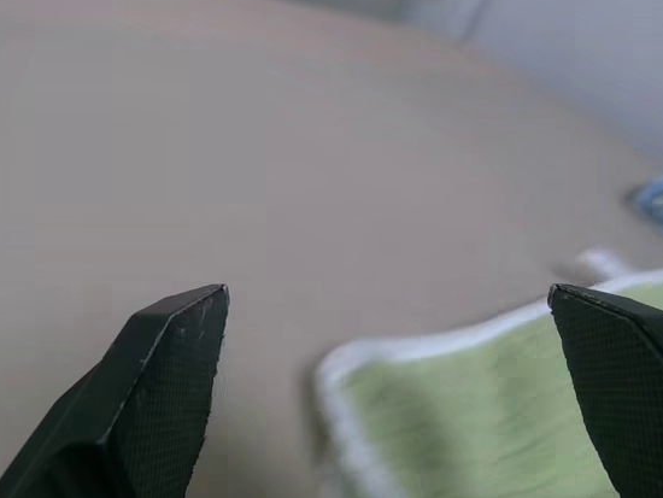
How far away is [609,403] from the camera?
0.078m

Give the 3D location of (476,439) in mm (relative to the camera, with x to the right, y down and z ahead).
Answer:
(52, 68, 165)

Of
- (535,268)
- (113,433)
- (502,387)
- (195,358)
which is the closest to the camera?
(113,433)

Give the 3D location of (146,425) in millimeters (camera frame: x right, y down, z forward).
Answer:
(-25, 24, 64)

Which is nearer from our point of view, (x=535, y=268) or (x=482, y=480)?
(x=482, y=480)

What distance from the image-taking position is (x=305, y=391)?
0.160 meters

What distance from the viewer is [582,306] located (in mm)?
88

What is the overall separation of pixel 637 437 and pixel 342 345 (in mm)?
120

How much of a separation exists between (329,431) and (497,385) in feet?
0.262

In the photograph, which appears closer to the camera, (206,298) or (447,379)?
(206,298)

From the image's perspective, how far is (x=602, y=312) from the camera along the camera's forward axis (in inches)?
3.20

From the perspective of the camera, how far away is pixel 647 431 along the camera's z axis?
6.8cm

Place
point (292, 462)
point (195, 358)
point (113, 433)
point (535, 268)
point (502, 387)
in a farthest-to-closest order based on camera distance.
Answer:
1. point (535, 268)
2. point (502, 387)
3. point (292, 462)
4. point (195, 358)
5. point (113, 433)

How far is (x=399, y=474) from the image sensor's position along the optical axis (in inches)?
5.75

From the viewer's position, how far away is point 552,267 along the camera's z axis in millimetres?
308

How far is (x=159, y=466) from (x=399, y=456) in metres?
0.103

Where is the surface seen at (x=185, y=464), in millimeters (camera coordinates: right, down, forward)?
(-23, 34, 75)

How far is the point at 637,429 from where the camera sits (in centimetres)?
7.0

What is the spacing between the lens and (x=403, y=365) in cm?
18.3

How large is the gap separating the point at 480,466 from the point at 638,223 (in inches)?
16.46

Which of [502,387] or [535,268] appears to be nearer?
[502,387]

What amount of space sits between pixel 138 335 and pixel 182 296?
0.068 ft
